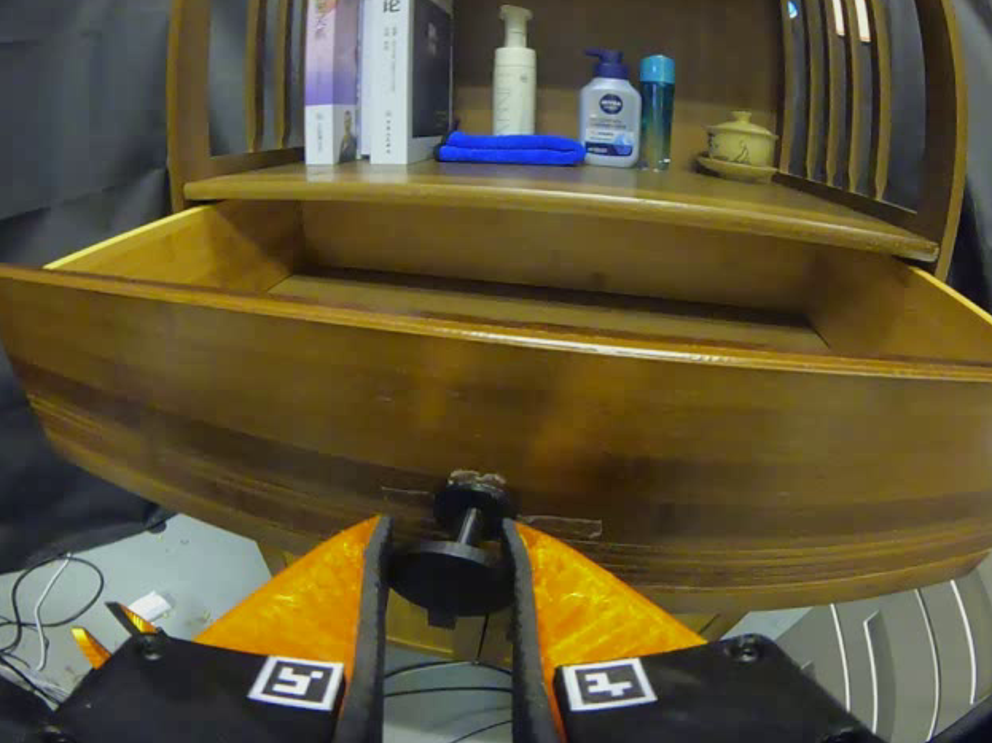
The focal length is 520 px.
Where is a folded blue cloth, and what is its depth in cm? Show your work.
Pixel: (510, 142)
Endpoints: (438, 146), (585, 151)
Size in pixels = sqrt((585 - 438)^2 + (151 - 146)^2) = 147 px
True size ≈ 13.6 cm
Distance = focal length * true size / size in pixels = 520 * 13.6 / 147 = 48.1 cm
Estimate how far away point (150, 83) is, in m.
0.72
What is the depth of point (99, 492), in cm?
86.0
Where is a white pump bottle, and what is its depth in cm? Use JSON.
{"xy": [515, 69], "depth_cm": 48.2}
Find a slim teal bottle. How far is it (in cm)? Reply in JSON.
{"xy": [656, 108], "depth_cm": 47.2}
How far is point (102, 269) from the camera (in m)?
0.25
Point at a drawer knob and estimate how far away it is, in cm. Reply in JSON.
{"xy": [456, 556], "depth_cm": 11.9}
